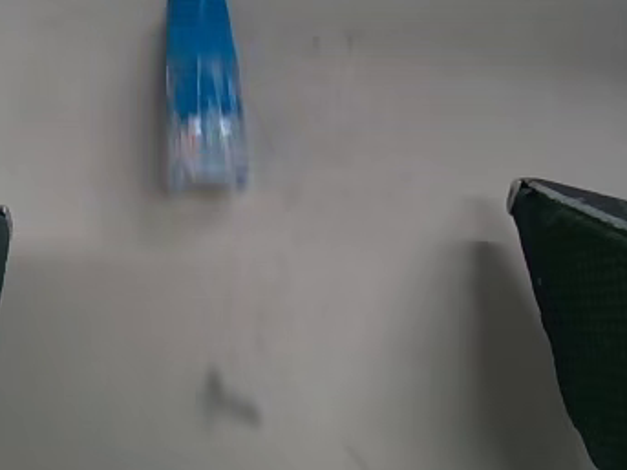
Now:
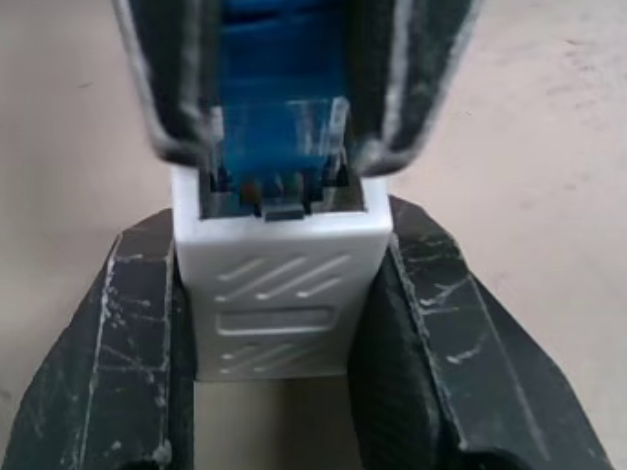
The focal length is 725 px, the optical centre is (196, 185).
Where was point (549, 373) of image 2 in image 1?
on the gripper
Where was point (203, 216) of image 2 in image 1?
moved
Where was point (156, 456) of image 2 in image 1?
on the gripper
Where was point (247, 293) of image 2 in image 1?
out of view
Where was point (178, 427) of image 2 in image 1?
on the gripper
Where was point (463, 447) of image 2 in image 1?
on the gripper
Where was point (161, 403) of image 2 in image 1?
on the gripper
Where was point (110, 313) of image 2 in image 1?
on the gripper
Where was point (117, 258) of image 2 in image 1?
on the gripper
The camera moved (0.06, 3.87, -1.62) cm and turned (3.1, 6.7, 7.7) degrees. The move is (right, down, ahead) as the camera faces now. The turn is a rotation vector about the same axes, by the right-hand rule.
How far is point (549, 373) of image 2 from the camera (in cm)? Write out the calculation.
Same point in image 1: it moves with the camera, so can't triangulate
Depth ≈ 6.2 cm
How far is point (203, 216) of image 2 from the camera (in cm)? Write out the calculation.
Same point in image 1: it moved, so can't triangulate
Depth ≈ 7.3 cm
